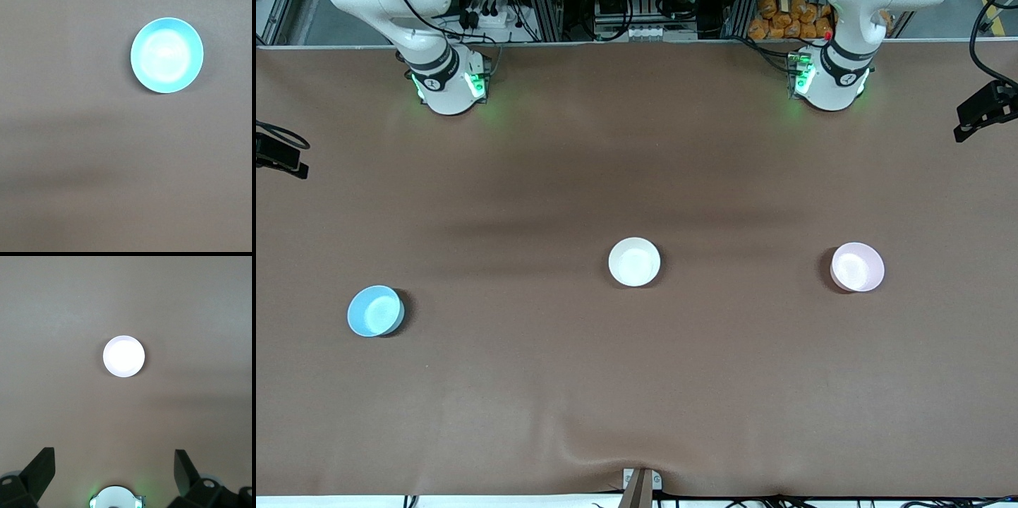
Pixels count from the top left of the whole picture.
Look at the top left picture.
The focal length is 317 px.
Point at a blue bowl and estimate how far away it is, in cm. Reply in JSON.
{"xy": [168, 54], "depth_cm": 55.3}
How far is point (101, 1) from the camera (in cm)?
53.7
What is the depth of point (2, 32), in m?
0.555
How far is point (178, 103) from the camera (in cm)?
57.8
